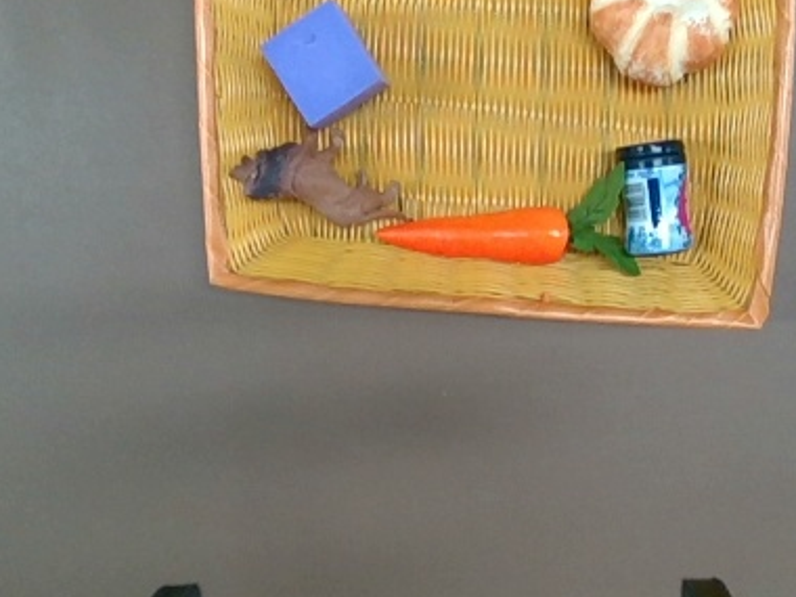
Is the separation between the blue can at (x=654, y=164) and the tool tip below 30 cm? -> nope
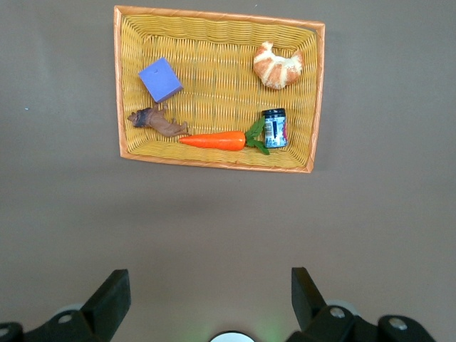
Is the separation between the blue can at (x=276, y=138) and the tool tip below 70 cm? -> yep
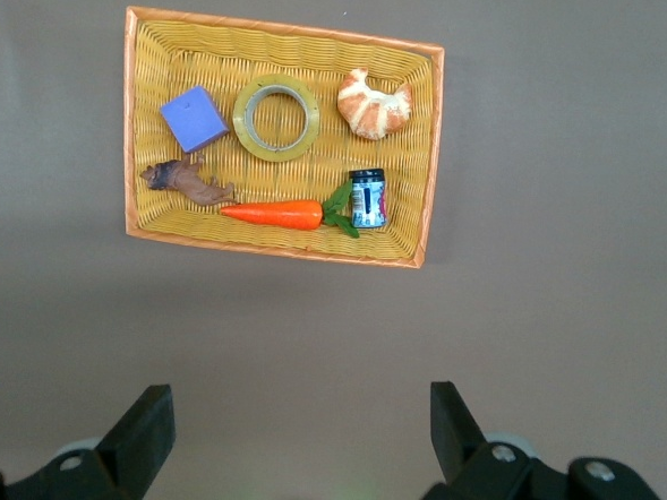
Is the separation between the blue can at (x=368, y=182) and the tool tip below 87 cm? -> yep
